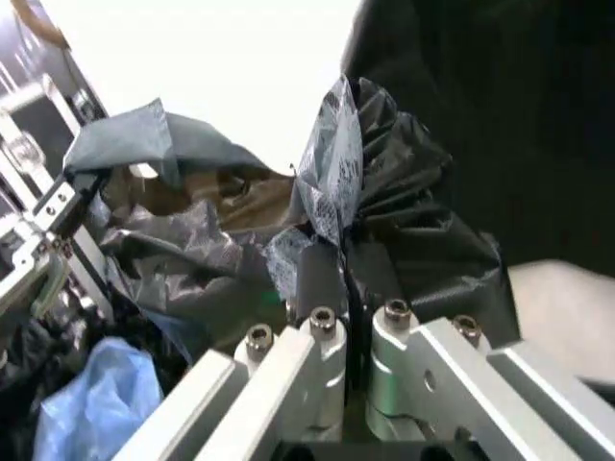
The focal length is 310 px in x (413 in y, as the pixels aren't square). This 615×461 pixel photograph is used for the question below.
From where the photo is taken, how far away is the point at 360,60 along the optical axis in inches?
13.52

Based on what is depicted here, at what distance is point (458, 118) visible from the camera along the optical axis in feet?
1.059

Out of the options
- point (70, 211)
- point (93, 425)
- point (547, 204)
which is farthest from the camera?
point (93, 425)

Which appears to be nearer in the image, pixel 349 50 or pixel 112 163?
pixel 112 163

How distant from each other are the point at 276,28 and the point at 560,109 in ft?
1.089

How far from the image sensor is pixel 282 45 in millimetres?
431

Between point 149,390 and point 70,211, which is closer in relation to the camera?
point 70,211

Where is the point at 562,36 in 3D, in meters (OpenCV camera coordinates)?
(0.212, -0.120, 0.252)

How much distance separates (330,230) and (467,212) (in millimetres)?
299

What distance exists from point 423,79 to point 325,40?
0.138 m

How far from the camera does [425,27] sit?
301 millimetres

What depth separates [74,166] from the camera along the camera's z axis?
0.228 meters

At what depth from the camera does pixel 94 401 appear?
63.1cm

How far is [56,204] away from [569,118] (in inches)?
16.49

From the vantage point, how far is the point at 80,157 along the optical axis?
228mm

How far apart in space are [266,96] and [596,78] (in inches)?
15.08

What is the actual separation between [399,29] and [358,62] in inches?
1.97

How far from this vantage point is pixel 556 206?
1.046 ft

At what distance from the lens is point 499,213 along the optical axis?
35.2 centimetres

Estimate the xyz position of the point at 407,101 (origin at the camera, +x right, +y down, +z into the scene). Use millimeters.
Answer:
(113, -107, 338)

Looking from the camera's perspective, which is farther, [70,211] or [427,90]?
[427,90]

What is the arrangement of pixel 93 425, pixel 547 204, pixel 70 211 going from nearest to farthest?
1. pixel 70 211
2. pixel 547 204
3. pixel 93 425

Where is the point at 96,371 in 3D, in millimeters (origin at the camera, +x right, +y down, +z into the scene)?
(-450, 225, 667)
